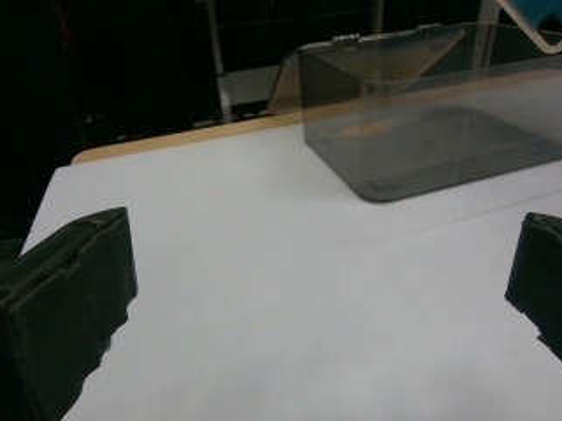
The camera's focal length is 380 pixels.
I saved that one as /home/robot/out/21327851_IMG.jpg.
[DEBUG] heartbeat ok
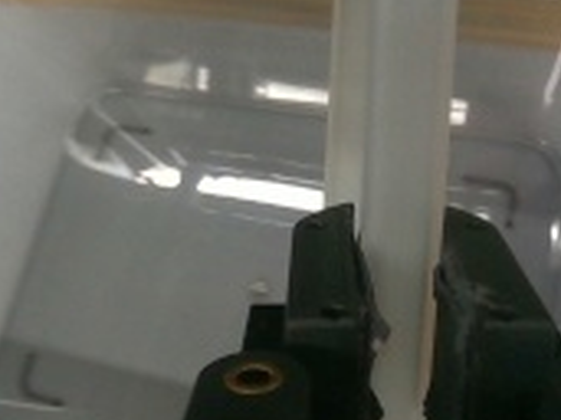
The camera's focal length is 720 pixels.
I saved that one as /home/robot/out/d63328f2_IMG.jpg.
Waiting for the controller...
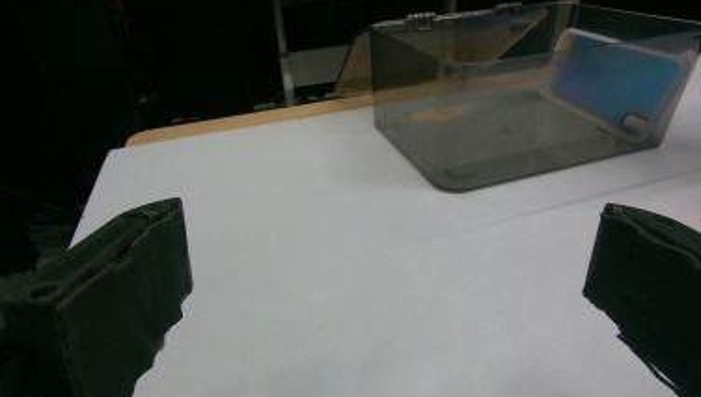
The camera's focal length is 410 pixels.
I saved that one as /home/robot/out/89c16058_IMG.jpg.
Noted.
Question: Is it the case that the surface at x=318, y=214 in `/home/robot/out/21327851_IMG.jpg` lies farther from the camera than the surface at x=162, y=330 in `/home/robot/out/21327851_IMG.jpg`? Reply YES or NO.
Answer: YES

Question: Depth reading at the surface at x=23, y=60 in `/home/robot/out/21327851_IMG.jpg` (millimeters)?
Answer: 1241

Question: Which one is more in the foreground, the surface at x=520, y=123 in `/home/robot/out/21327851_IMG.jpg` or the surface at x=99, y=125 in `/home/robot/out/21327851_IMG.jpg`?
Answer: surface at x=520, y=123 in `/home/robot/out/21327851_IMG.jpg`

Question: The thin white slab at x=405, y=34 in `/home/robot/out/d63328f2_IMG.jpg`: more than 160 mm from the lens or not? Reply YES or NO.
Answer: NO

